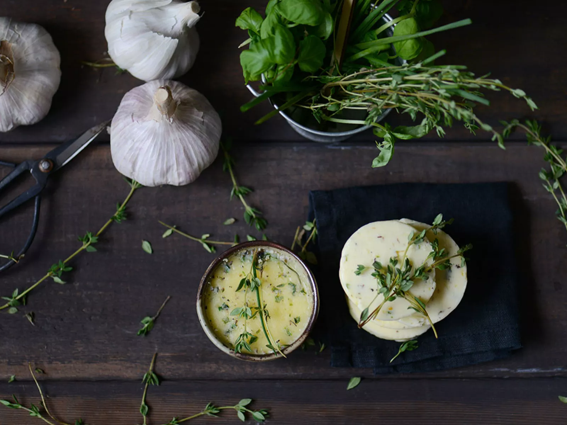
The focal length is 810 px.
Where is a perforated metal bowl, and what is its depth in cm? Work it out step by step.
Position in the image: (341, 128)
Edge pixels: (302, 135), (405, 61)
Span in pixels = √((405 − 302)² + (135 − 61)²) = 127 px
Physical span ≈ 6.7 cm
Depth = focal length × physical span ÷ span in pixels = 810 × 6.7 ÷ 127 = 42.7 cm
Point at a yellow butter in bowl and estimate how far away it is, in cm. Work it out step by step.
Position in the image: (254, 292)
Edge pixels: (203, 326), (312, 277)
Span in pixels = √((312 − 203)² + (326 − 277)²) = 120 px
Physical span ≈ 6.4 cm
Depth = focal length × physical span ÷ span in pixels = 810 × 6.4 ÷ 120 = 43.2 cm
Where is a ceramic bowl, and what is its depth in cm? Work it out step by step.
Position in the image: (202, 306)
Edge pixels: (197, 303), (318, 302)
Span in pixels = √((318 − 197)² + (303 − 302)²) = 121 px
Physical span ≈ 6.4 cm
Depth = focal length × physical span ÷ span in pixels = 810 × 6.4 ÷ 121 = 42.8 cm
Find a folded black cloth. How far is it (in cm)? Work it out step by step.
Position in the image: (484, 270)
Edge pixels: (316, 248), (516, 297)
Span in pixels = √((516 − 316)² + (297 − 248)²) = 206 px
Physical span ≈ 11.6 cm
Depth = focal length × physical span ÷ span in pixels = 810 × 11.6 ÷ 206 = 45.6 cm
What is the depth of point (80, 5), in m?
0.468
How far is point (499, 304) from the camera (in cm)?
45.4
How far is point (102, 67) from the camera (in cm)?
46.7
